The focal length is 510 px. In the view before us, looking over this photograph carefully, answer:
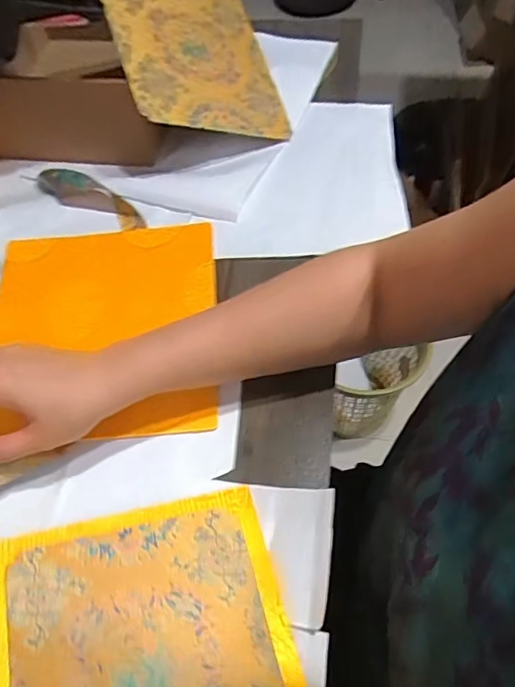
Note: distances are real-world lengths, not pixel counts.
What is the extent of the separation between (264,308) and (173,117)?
0.928 ft

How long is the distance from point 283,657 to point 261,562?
68mm

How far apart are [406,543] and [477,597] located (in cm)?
5.2

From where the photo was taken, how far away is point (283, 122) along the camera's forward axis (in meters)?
0.672

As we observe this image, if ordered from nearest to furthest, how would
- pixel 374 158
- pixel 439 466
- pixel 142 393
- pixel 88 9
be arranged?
pixel 439 466 → pixel 142 393 → pixel 88 9 → pixel 374 158

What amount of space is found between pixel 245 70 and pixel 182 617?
0.606 metres

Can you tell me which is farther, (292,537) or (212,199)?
(212,199)

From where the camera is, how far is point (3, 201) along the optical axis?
25.61 inches

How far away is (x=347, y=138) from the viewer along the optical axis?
2.192 ft

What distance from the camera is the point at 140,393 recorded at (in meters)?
0.386

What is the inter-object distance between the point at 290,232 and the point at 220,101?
167 millimetres

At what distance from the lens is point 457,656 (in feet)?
0.683

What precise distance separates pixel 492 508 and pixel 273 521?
0.640 feet

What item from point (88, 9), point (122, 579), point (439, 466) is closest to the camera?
point (439, 466)

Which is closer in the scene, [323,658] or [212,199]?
[323,658]

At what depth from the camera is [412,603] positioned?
0.245 metres

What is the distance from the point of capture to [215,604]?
1.094 ft

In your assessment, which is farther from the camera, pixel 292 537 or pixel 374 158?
pixel 374 158

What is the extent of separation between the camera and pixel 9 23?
0.600 meters

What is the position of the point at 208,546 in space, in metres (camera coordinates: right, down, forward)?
(-0.037, 0.155, 0.360)

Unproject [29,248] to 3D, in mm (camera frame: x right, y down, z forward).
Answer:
(-243, -91, 574)

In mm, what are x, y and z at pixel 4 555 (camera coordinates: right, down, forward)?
(-186, 157, 347)

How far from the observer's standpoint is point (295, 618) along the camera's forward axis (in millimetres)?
333
